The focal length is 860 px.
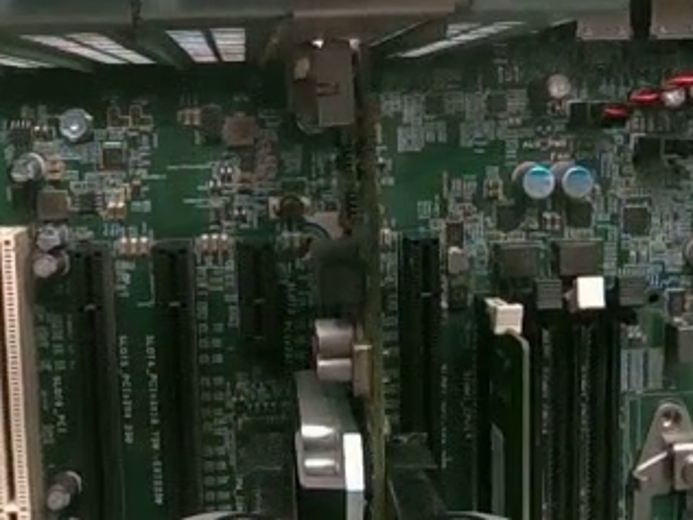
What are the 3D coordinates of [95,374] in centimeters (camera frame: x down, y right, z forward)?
(2.9, -6.3, 21.5)

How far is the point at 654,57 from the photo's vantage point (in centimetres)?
21.6

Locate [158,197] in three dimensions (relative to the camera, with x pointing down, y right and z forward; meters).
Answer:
(-0.016, -0.047, 0.213)

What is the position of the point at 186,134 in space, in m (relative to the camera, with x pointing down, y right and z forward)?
(-0.031, -0.040, 0.211)

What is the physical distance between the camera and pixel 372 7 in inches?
4.15

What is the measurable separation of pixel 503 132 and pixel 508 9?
0.113 m

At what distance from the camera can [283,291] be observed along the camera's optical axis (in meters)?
0.220

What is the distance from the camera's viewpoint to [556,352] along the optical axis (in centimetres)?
22.8

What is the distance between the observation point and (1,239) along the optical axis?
0.647 feet

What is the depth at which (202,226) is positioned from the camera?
8.46 inches

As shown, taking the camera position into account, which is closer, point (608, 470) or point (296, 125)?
point (296, 125)

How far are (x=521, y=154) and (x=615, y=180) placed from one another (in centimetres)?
2.6

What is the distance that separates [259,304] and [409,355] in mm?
41

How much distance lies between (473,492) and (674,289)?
75 mm

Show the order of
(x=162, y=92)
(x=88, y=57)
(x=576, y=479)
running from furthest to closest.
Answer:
(x=576, y=479) → (x=162, y=92) → (x=88, y=57)

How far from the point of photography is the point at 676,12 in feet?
0.668

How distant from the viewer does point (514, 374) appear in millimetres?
213

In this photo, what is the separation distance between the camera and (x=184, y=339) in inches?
8.49

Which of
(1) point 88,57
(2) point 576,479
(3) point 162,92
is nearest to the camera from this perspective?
(1) point 88,57

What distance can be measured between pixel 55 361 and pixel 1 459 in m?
0.026

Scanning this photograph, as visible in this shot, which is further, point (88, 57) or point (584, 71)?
point (584, 71)

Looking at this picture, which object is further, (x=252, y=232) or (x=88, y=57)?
(x=252, y=232)

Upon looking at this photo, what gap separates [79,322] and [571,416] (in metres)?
0.128
